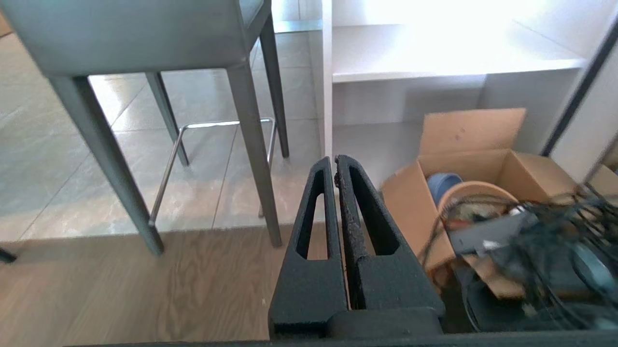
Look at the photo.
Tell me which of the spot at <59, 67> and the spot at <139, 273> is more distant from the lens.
spot at <139, 273>
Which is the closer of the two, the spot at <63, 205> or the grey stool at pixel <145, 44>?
grey stool at pixel <145, 44>
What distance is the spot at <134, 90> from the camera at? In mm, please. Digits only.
1707
